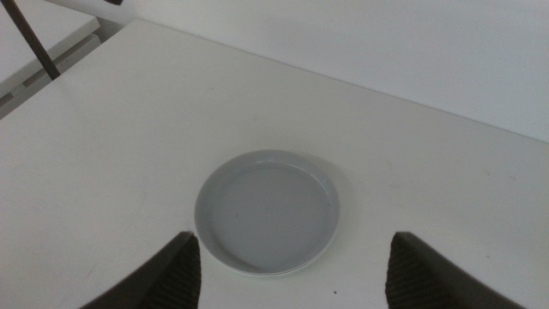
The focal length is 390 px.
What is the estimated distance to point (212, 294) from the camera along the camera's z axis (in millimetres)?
456

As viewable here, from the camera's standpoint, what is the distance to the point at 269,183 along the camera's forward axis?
0.538 m

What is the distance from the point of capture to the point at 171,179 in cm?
55.9

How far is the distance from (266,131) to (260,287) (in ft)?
0.775

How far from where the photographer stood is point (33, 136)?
25.16 inches

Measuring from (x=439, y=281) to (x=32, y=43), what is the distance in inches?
30.86

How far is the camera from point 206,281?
0.467m

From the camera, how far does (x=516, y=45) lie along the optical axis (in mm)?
502

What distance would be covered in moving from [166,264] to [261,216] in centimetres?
42.2

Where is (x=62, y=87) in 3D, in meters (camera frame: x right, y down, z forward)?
(-0.388, -0.120, 0.712)

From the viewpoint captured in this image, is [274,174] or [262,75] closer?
[274,174]

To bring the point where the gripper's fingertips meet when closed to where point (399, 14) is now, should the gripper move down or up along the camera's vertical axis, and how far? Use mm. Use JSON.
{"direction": "up", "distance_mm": 224}

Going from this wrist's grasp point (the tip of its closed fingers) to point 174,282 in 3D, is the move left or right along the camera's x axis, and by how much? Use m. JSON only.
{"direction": "left", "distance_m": 0.030}

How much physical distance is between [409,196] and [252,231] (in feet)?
0.698

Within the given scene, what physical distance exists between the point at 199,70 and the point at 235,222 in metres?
0.323

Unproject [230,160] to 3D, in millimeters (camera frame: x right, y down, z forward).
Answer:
(-63, 10, 553)

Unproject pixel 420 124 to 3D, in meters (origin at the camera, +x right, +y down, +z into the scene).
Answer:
(0.222, -0.044, 0.592)

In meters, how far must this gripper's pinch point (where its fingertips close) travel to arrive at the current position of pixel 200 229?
0.387

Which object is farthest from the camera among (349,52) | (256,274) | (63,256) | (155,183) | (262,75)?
(262,75)

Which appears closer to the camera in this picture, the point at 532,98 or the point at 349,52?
the point at 532,98

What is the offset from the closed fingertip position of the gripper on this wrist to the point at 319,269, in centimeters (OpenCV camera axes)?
(4.7, 10.6, 34.7)

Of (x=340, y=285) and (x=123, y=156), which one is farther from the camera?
(x=123, y=156)

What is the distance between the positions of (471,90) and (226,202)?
0.390 metres

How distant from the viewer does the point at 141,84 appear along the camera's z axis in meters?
0.696

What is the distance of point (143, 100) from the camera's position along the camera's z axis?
66.8 centimetres

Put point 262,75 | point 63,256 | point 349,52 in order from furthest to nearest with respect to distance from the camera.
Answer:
point 262,75 > point 349,52 > point 63,256

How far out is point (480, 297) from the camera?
79mm
